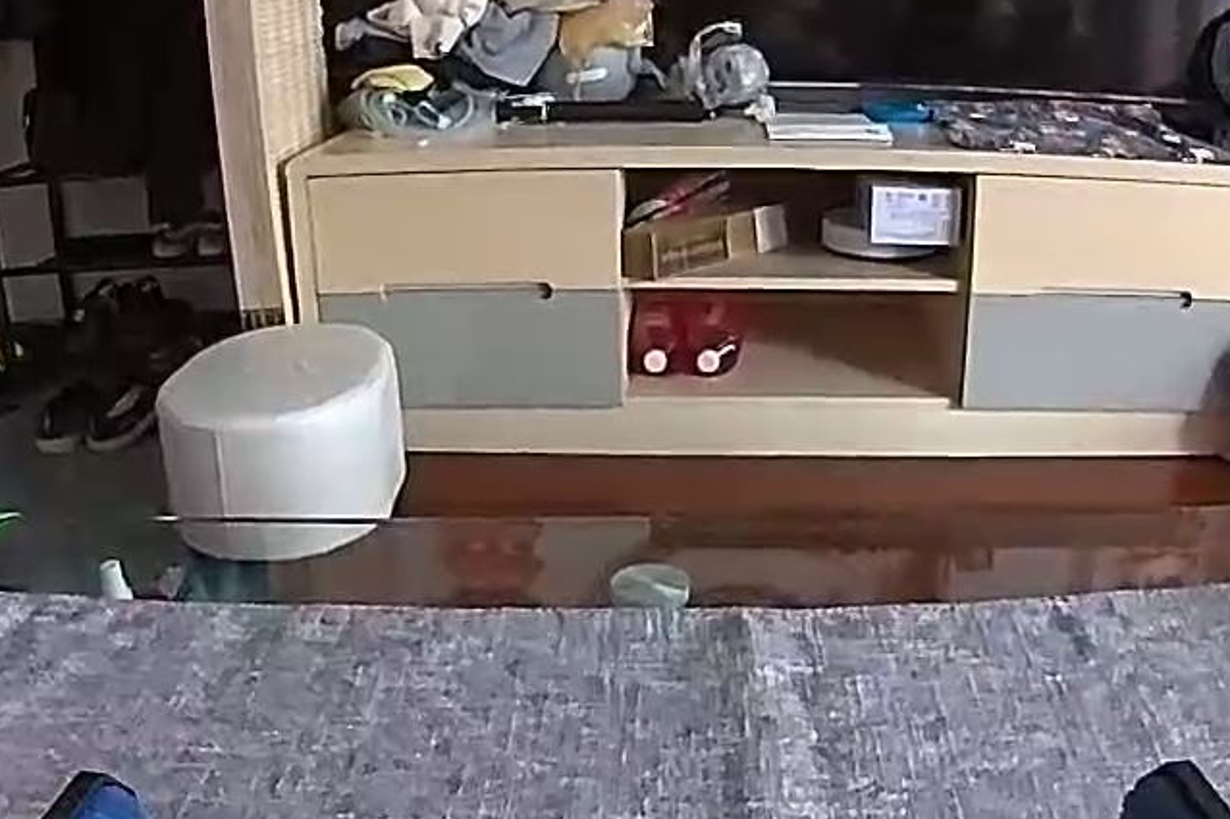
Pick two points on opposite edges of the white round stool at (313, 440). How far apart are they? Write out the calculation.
Physical size ~ 30.5 cm
Opposite edges: (162, 454), (402, 432)
Apparent size = sqrt((402 - 162)**2 + (454 - 432)**2) = 241 px
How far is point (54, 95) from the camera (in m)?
1.950
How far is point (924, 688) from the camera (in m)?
0.557
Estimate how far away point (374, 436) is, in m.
1.469
